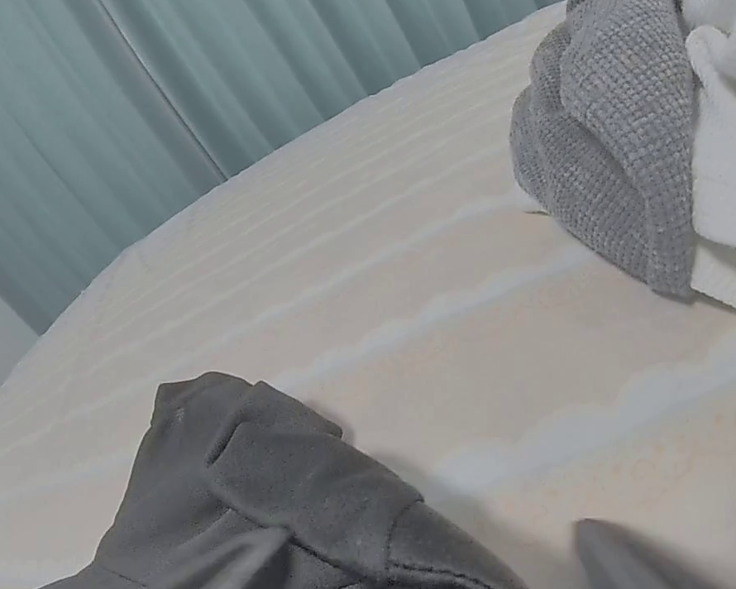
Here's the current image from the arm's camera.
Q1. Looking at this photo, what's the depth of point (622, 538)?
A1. 7.2cm, roughly.

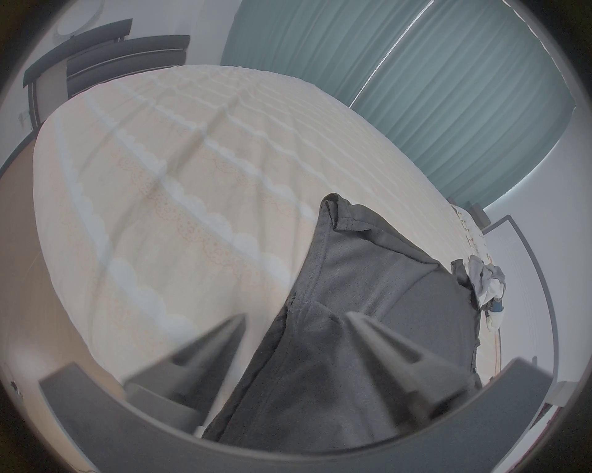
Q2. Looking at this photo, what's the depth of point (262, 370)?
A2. 7.7cm, roughly.

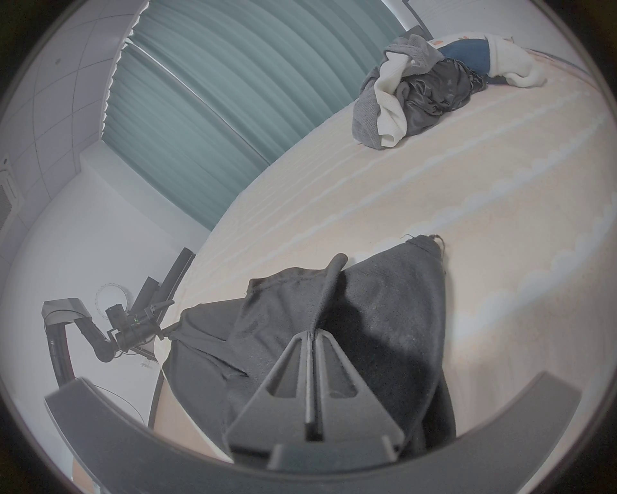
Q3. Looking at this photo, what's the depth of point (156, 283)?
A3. 170.1cm, roughly.

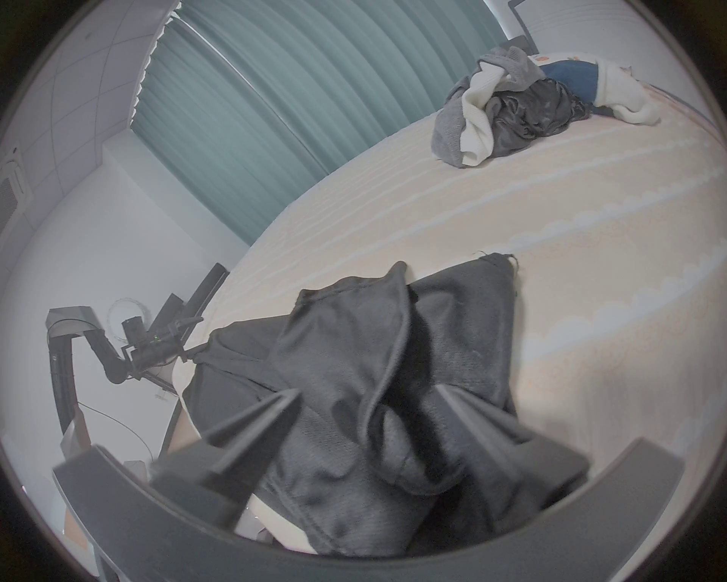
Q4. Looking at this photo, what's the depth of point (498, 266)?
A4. 10.6cm, roughly.

